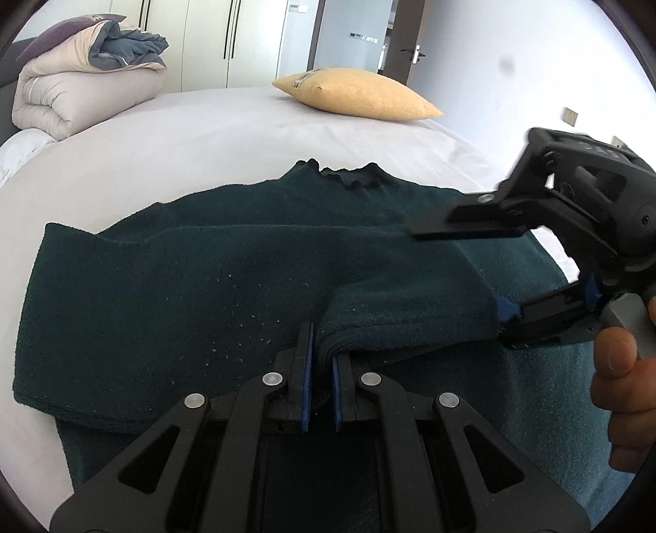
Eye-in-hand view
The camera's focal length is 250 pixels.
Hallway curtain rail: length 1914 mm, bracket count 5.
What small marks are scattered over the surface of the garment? Tiny pale specks, like lint
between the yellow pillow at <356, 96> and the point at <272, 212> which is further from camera yellow pillow at <356, 96>
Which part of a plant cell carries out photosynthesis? Photosynthesis takes place in the chloroplasts.
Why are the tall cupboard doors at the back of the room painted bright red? The cupboard doors aren't bright red; they are a pale off-white.
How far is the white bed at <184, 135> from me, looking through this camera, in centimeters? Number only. 34.9
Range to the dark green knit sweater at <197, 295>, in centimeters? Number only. 12.3
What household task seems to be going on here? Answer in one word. Folding
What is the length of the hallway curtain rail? The hallway curtain rail is 1914 mm long.
